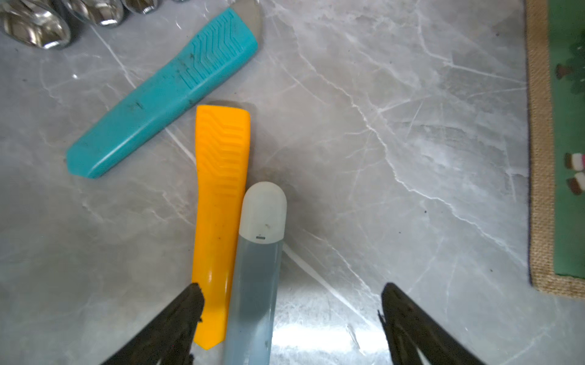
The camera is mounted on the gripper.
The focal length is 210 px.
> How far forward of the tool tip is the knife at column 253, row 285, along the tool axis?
roughly 1.8 cm
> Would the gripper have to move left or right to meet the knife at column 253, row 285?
left
